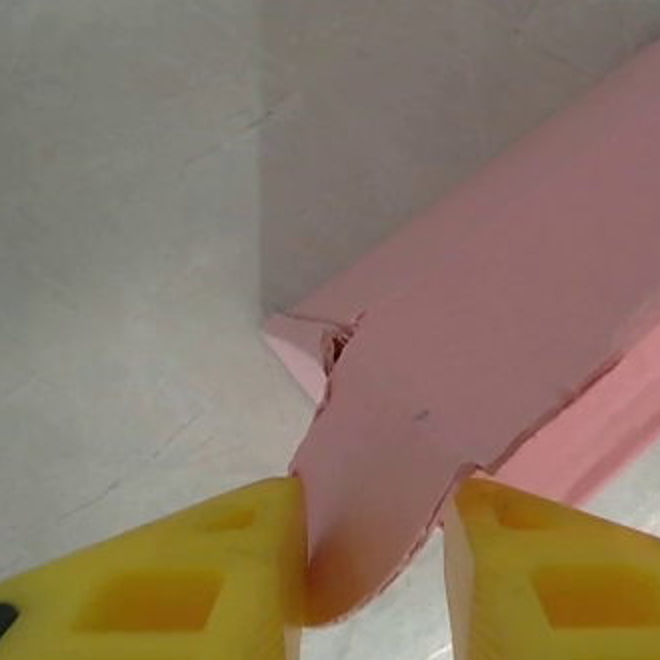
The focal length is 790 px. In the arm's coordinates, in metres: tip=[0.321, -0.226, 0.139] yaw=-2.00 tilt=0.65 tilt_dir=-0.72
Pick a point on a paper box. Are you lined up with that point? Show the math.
Paper box: at (541, 323)
Spot straight below the gripper: (375, 521)
Offset right in the picture ≈ 0.016 m
Offset up in the picture ≈ 0.023 m
Picture right, in the arm's axes = (cos(yaw), sin(yaw)) = (cos(-2.00), sin(-2.00)) = (-0.416, -0.909)
Picture up, in the arm's axes = (-sin(yaw), cos(yaw)) = (0.909, -0.416)
Move = offset right × picture right + offset up × picture up = 0.016 × (-0.416, -0.909) + 0.023 × (0.909, -0.416) = (0.014, -0.024) m
Target = tip + move = (0.321, -0.226) + (0.014, -0.024) = (0.335, -0.250) m
Distance to move = √(0.014² + (-0.024)²) = 0.028 m
Lined up (within 0.02 m)? 0.028 ≥ 0.02, so no
